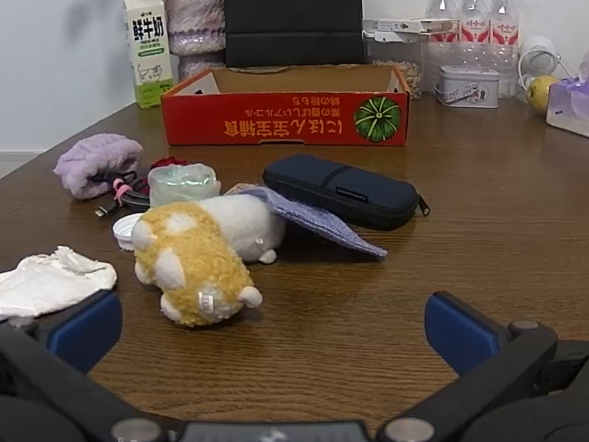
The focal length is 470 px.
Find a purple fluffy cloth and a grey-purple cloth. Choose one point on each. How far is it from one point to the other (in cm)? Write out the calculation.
Purple fluffy cloth: pixel (93, 155), depth ≈ 47.8 cm
Grey-purple cloth: pixel (316, 220), depth ≈ 32.8 cm
Difference in the image plane ≈ 23.2 cm
Depth difference = 47.8 - 32.8 = 15.0 cm
Total distance = √(difference in the image plane² + depth difference²) = √(23.2² + 15.0²) = 27.6 cm
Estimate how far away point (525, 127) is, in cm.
65.6
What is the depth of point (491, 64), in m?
0.81
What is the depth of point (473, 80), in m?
0.76
